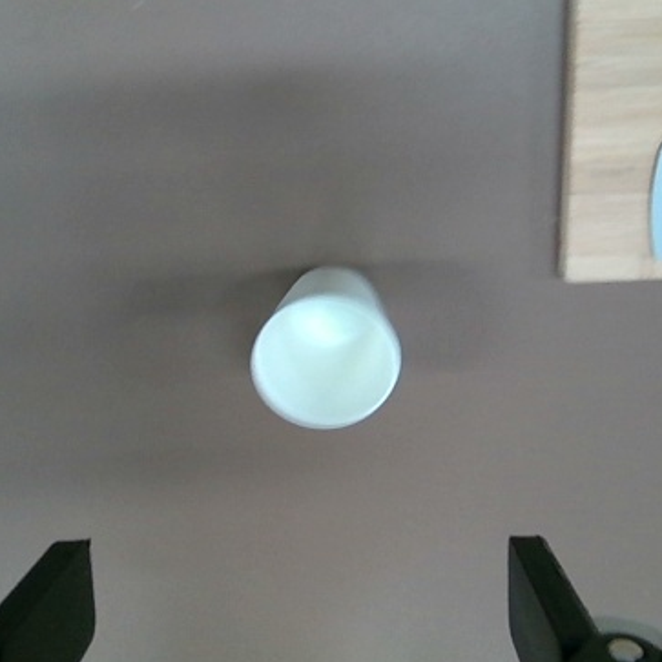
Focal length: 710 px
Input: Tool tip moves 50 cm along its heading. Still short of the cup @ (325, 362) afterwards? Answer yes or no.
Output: No.
